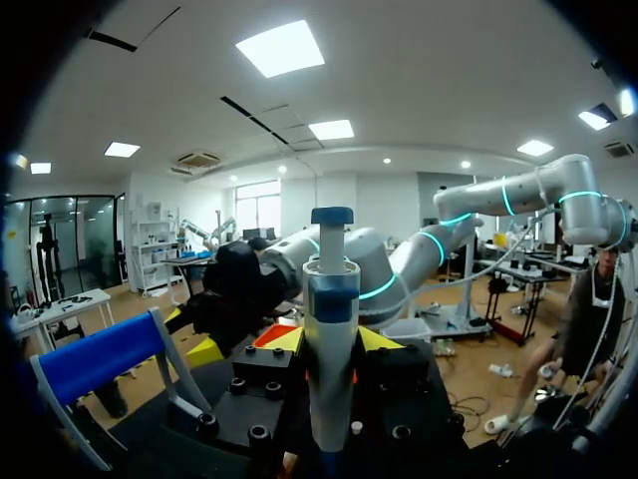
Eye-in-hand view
What's nearer the camera in this picture, the point at (211,169) or the point at (227,104)?
point at (227,104)

What's nearer the camera in this picture, the point at (184,223) or the point at (401,278)?
point at (401,278)

What's nearer the camera in this picture, the point at (358,72) or the point at (430,130)?
point at (358,72)

